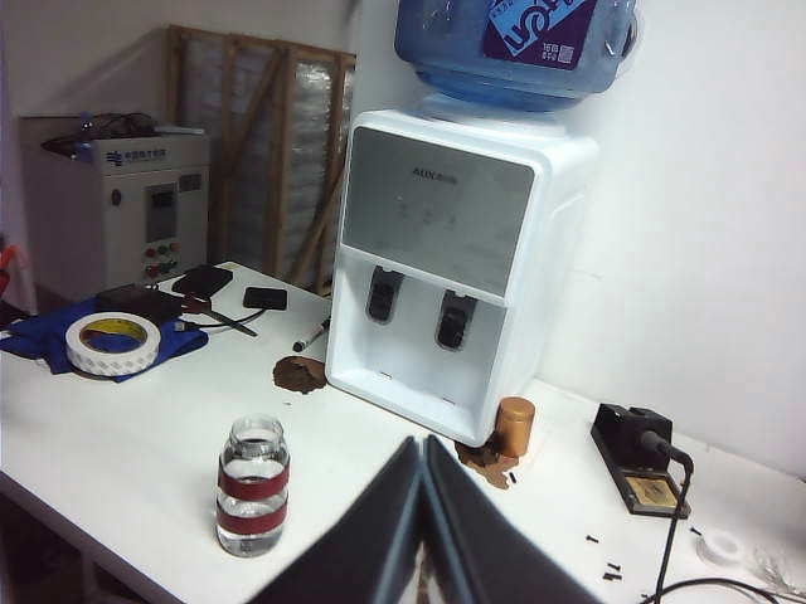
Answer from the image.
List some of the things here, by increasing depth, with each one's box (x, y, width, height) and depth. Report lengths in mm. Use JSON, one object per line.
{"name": "glass jar", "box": [217, 415, 73, 142], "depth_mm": 506}
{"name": "blue water jug", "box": [395, 0, 241, 111], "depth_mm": 592}
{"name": "white tape roll", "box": [696, 530, 50, 36], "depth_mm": 630}
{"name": "white water dispenser", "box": [326, 97, 271, 348], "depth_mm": 644}
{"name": "copper cylinder", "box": [496, 396, 39, 61], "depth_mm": 725}
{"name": "white tape roll", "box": [65, 312, 96, 64], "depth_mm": 730}
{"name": "black soldering iron stand", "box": [591, 404, 89, 113], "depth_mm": 731}
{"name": "blue cloth", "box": [0, 299, 209, 76], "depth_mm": 794}
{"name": "wooden crate", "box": [167, 25, 188, 268], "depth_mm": 2237}

